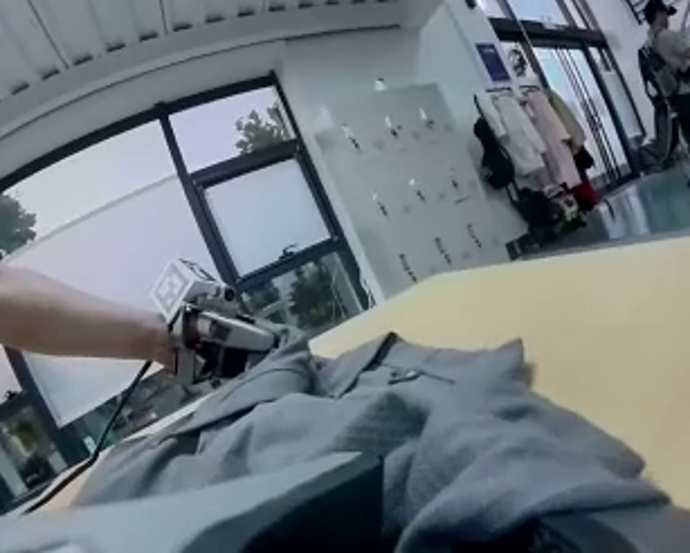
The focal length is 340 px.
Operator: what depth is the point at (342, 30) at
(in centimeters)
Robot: 259.8 cm.
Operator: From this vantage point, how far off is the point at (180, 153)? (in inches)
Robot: 97.2 in.
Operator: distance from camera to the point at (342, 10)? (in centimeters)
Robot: 250.3 cm.
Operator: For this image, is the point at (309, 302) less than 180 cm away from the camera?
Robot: Nope.
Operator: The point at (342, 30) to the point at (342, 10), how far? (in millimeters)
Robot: 172 mm.
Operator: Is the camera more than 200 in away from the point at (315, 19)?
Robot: Nope.
